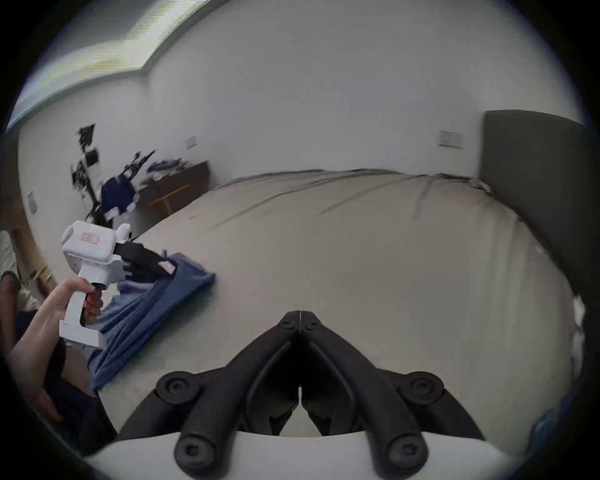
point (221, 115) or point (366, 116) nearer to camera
point (366, 116)
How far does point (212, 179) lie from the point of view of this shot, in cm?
162.1cm
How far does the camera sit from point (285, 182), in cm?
102.7cm
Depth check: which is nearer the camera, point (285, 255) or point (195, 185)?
point (285, 255)
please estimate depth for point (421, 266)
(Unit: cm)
33.3cm
